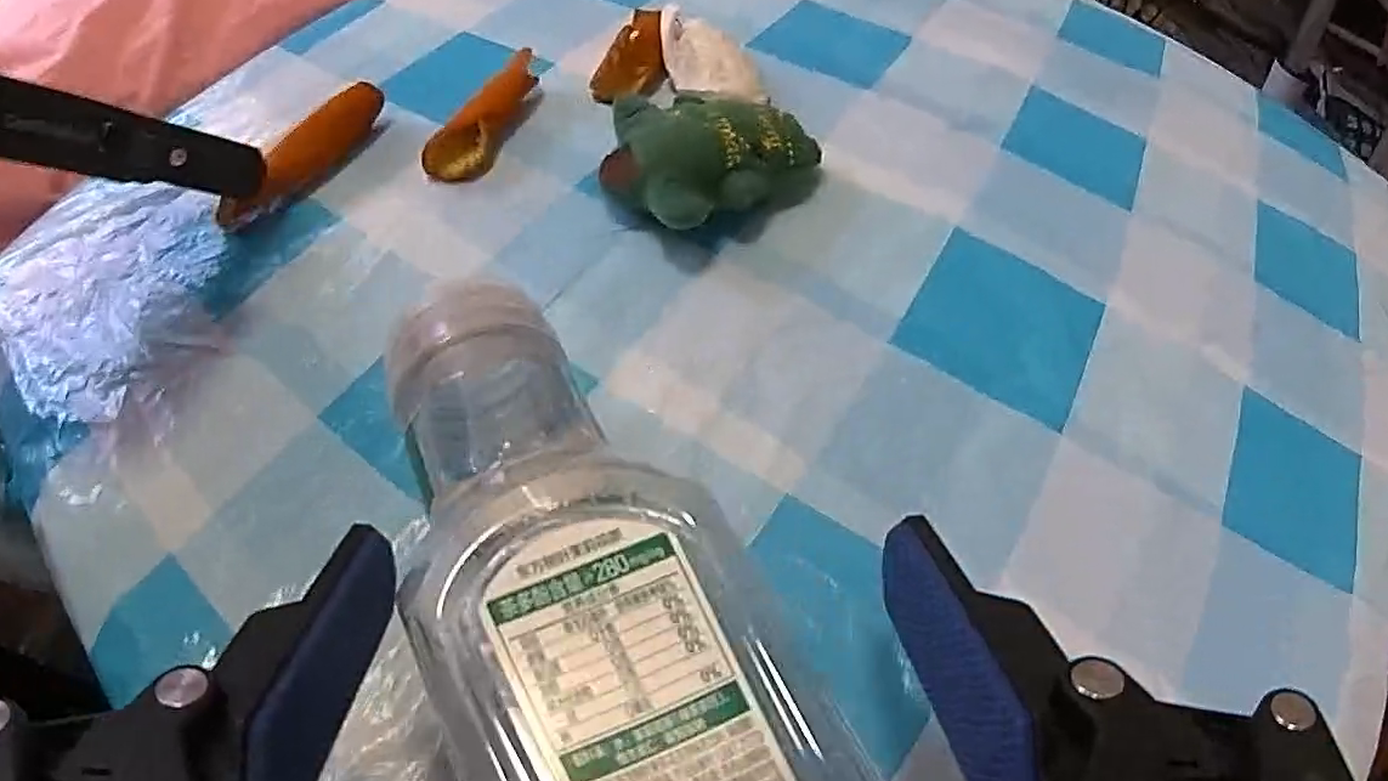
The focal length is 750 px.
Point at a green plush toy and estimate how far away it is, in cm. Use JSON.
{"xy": [689, 158], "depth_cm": 21.2}
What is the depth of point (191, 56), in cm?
29.8
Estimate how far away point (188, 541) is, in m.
0.16
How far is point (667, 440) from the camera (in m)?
0.18
